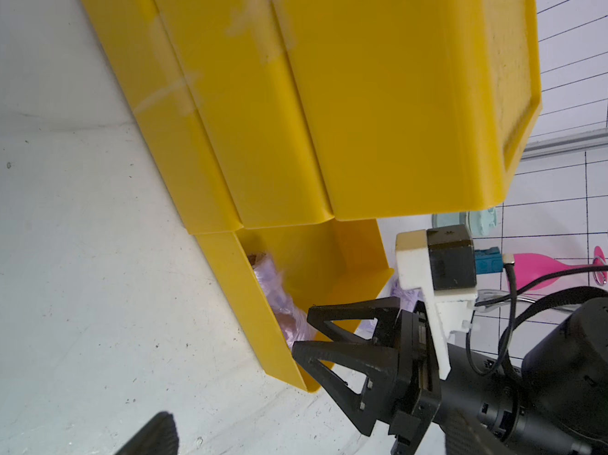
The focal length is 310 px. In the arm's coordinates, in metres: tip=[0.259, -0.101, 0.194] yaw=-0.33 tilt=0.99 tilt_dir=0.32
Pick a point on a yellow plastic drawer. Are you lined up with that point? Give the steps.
Yellow plastic drawer: at (415, 55)
Going straight down, the gripper lands at: (99, 336)
Error right in the image ≈ 0.023 m
Error up in the image ≈ 0.109 m
Image right, in the arm's axes = (cos(yaw), sin(yaw)) = (cos(-0.33), sin(-0.33)) = (0.946, -0.324)
Image up, in the arm's axes = (-sin(yaw), cos(yaw)) = (0.324, 0.946)
Move = error right × image right + error up × image up = 0.023 × (0.946, -0.324) + 0.109 × (0.324, 0.946) = (0.057, 0.096) m
Goal = tip + move = (0.259, -0.101) + (0.057, 0.096) = (0.316, -0.005) m
Distance to move = √(0.057² + 0.096²) = 0.112 m
Lined up (within 0.02 m)? 0.112 ≥ 0.02, so no
